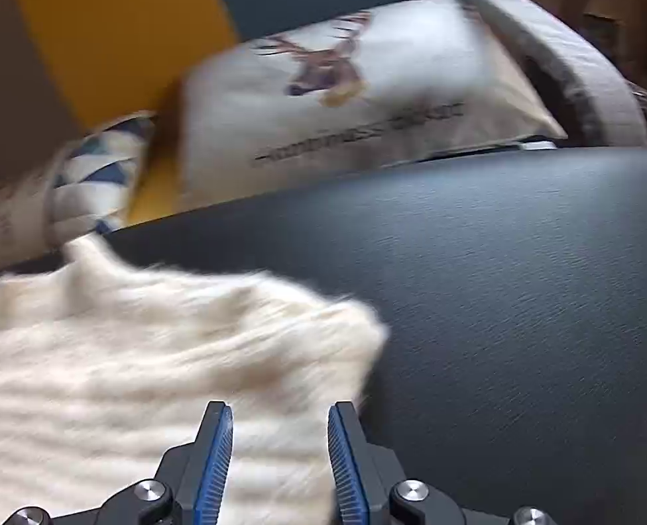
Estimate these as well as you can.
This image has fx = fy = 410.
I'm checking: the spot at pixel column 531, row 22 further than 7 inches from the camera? Yes.
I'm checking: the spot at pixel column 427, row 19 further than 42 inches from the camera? No.
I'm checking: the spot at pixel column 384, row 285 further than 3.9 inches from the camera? Yes.
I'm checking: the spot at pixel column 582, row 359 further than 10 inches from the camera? No.
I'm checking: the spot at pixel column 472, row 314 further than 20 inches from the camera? No.
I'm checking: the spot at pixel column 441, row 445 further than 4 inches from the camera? Yes.
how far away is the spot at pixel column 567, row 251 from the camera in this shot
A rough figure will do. Roughly 7 inches.
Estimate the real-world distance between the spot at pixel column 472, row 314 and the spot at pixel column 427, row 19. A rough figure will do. Roughly 19 inches.
